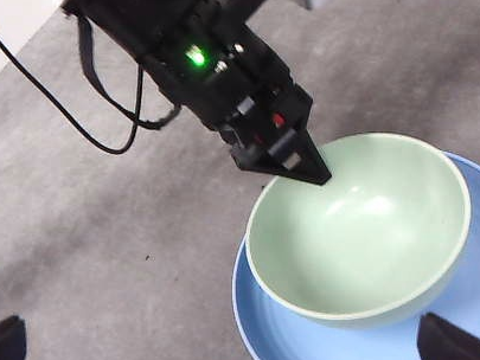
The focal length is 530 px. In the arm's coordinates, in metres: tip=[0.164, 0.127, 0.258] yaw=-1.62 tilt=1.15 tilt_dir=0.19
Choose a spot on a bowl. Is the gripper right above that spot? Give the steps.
Bowl: pixel (360, 229)
Where the gripper would land: below the image
Error right in the image ≈ 0.004 m
Error up in the image ≈ 0.173 m
Image right, in the arm's axes = (cos(yaw), sin(yaw)) = (cos(-1.62), sin(-1.62)) = (-0.049, -0.999)
Image up, in the arm's axes = (-sin(yaw), cos(yaw)) = (0.999, -0.049)
Move = error right × image right + error up × image up = 0.004 × (-0.049, -0.999) + 0.173 × (0.999, -0.049) = (0.173, -0.012) m
Target = tip + move = (0.164, 0.127) + (0.173, -0.012) = (0.337, 0.115) m
Length of the move = √(0.173² + (-0.012)²) = 0.173 m
Lined up (within 0.02 m)? 0.173 ≥ 0.02, so no
